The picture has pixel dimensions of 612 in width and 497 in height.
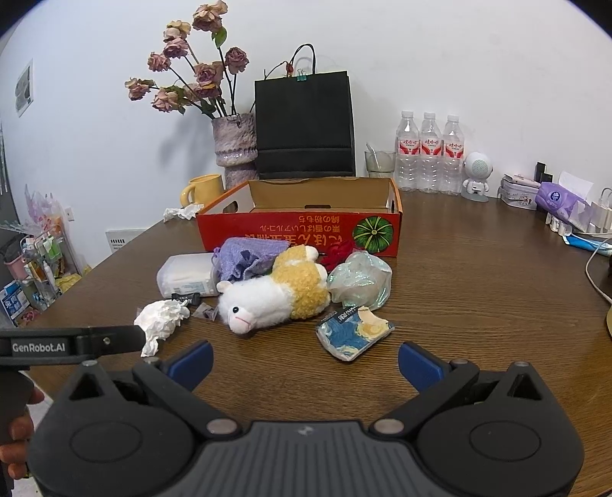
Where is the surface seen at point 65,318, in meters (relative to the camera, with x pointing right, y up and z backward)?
(-0.399, -0.071, -0.338)

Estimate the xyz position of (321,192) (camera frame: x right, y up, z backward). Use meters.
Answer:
(0.031, 0.184, -0.610)

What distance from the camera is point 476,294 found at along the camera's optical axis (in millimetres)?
322

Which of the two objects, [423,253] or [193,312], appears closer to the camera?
[193,312]

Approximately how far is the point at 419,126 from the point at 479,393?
78.3cm

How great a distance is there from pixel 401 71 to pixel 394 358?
749 mm

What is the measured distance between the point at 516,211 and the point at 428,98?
0.39 metres

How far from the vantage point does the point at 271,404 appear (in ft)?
0.72

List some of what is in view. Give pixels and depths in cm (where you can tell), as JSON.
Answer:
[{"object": "clear plastic tub", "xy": [187, 279]}, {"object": "crumpled white tissue", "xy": [163, 317], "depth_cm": 28.6}, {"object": "open red cardboard box", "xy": [302, 235], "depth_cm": 42.5}, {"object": "crumpled clear bag", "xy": [360, 279]}, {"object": "purple cloth", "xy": [249, 256], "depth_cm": 32.2}, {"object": "glass", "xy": [379, 163]}]

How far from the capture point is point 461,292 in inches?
12.91

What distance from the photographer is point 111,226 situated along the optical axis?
3.871 feet

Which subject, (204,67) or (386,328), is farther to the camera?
(204,67)

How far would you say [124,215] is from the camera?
1120 millimetres

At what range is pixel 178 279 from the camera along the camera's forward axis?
34.4 cm

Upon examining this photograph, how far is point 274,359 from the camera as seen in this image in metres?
0.26

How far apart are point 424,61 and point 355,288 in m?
0.71

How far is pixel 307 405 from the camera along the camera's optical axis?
0.713 ft

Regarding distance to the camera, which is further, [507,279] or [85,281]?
[85,281]
